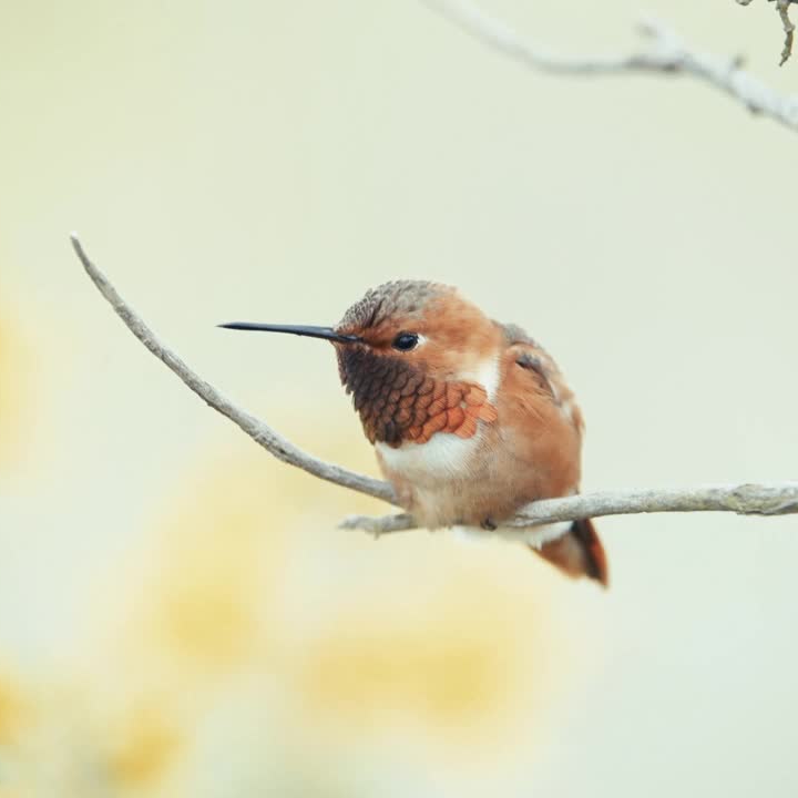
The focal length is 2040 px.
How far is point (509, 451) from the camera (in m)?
0.304
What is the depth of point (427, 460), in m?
0.302
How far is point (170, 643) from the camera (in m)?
0.381
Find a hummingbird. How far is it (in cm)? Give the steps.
Pixel: (462, 413)
Opposite edges: (355, 303), (607, 581)
Size in the image = sqrt((607 - 355)^2 + (581 - 303)^2) = 375 px
Real size: about 5.6 cm
Depth = focal length * real size / size in the image = 2040 * 5.6 / 375 = 30.5 cm
